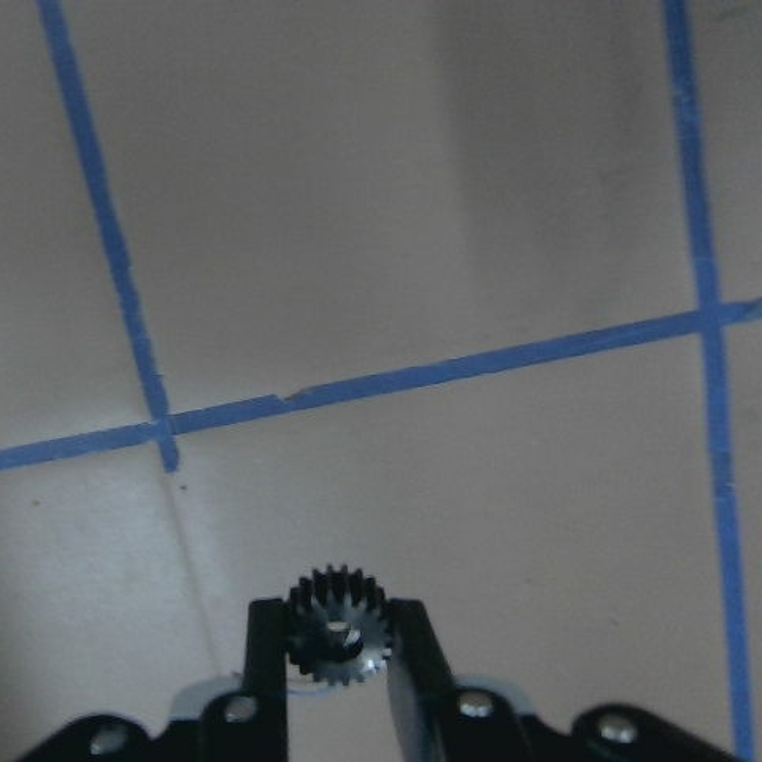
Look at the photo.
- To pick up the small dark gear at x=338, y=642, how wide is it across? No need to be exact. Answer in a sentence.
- The real-world width of the small dark gear at x=338, y=642 is close to 2 cm.
